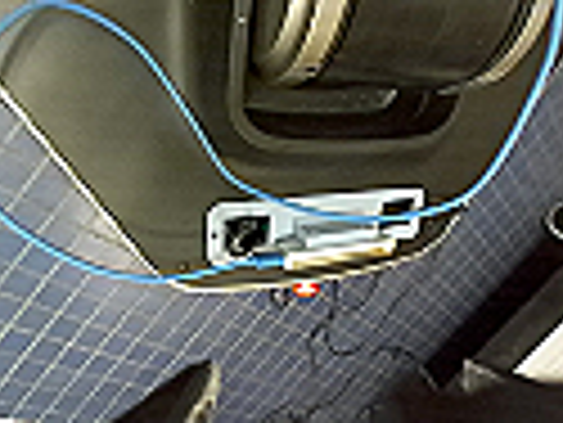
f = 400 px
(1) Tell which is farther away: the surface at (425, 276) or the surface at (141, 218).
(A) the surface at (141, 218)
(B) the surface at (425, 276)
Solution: (B)
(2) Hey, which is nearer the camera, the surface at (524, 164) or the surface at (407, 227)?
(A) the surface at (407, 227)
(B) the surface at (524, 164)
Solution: (A)
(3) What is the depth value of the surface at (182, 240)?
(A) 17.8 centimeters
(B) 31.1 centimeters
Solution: (B)
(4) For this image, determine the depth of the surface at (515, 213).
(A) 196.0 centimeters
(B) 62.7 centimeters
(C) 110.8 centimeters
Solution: (C)
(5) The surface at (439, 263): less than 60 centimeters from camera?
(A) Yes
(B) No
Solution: (B)
